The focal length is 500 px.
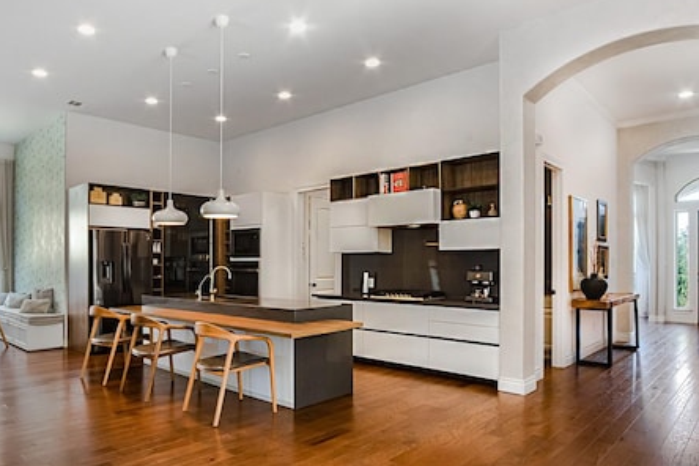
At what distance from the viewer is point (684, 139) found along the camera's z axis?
823 centimetres

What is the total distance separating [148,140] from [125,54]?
300 centimetres

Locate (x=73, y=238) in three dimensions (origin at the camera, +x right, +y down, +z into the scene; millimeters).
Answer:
(-3933, 74, 6776)

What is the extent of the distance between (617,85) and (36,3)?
21.3ft

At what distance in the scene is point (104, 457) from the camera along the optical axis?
293 cm

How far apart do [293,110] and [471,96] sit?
2.60 metres

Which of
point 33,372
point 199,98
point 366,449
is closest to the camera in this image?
point 366,449

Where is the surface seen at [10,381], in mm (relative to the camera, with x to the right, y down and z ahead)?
(-3479, 1522, 4734)

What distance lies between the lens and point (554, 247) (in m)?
6.09

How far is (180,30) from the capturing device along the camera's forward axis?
462cm

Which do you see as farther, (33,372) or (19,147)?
(19,147)

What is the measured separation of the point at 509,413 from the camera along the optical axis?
4117 mm

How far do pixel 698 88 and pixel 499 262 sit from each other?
404cm

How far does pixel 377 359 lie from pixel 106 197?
4302 millimetres

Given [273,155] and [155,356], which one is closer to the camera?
[155,356]

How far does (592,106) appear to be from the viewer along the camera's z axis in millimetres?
7413

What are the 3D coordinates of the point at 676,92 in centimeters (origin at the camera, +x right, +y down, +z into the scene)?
(419, -181, 716)

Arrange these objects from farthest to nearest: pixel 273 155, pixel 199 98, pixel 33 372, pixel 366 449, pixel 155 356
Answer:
pixel 273 155, pixel 199 98, pixel 33 372, pixel 155 356, pixel 366 449

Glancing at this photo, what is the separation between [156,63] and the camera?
537 cm

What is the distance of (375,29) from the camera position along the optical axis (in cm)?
477

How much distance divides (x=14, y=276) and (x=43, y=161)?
2.41 metres

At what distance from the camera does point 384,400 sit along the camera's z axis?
439cm

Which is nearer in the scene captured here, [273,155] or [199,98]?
[199,98]
